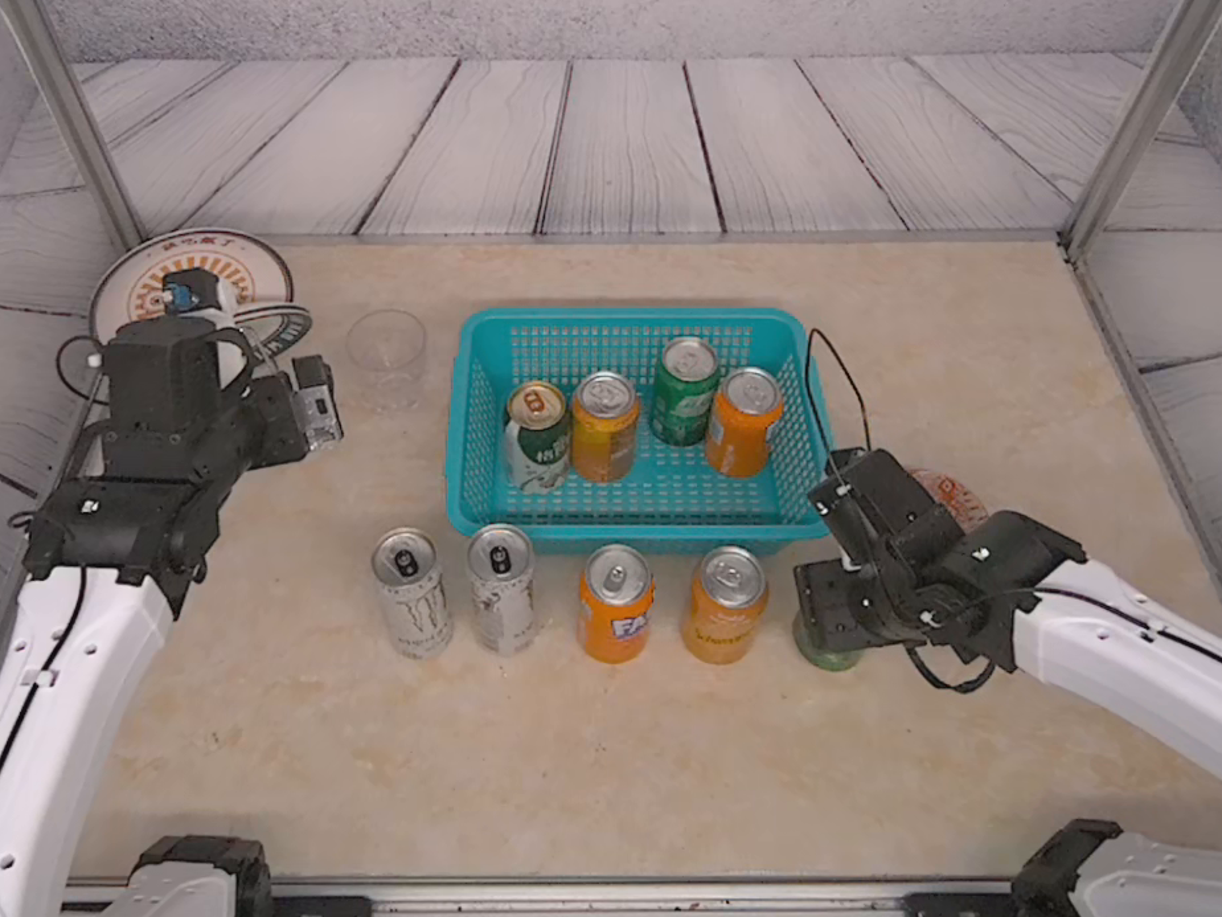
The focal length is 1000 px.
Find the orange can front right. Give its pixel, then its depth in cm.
(726, 598), 82.2 cm
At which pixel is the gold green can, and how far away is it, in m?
(537, 470), 0.962 m
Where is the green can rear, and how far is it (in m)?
(685, 387), 0.964 m
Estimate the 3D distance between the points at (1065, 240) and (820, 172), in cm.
33.9
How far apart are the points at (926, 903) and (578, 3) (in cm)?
85.4
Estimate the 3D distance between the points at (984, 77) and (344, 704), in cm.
91.8
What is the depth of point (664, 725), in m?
0.859
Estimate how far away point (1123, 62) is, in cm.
108.5
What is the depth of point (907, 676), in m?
0.885
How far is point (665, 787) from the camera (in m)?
0.828
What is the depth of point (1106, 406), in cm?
107.4
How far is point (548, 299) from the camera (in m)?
1.177
